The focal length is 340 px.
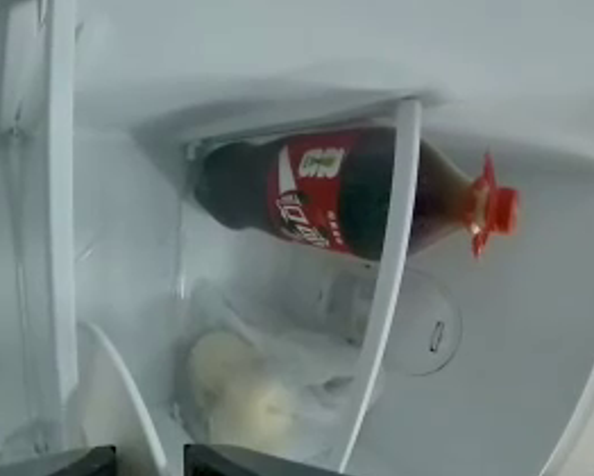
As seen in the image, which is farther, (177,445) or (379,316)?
(177,445)

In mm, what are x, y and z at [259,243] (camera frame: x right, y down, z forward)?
(-50, 7, 477)

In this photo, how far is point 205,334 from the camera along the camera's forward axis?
1.317 ft

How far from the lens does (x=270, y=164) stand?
11.65 inches

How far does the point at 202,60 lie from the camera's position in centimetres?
16.6

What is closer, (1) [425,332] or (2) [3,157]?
(2) [3,157]

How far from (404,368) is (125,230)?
0.363 meters

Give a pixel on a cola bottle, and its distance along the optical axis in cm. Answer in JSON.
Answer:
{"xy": [329, 191], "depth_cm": 26.0}

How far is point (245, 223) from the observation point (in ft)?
1.159

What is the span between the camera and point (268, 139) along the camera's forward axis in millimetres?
308

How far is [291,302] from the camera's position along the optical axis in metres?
0.498

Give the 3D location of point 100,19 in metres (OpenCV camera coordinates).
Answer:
(-0.069, -0.091, 0.111)

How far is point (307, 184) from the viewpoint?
27.2 centimetres

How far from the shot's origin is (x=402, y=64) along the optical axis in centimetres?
16.7

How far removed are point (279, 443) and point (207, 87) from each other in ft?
1.110

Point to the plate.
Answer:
(121, 438)

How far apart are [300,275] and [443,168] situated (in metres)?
0.291

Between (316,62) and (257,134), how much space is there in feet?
0.475

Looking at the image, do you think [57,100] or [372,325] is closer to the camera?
[57,100]
